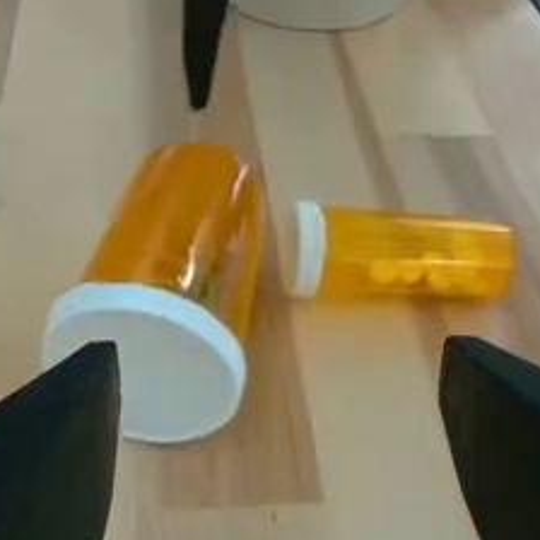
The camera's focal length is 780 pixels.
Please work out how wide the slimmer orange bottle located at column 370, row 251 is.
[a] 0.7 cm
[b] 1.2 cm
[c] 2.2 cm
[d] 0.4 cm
c
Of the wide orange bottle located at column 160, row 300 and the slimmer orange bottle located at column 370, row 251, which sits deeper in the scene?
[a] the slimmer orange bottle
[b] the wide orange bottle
a
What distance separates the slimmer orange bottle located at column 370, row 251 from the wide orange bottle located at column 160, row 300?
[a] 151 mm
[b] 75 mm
b
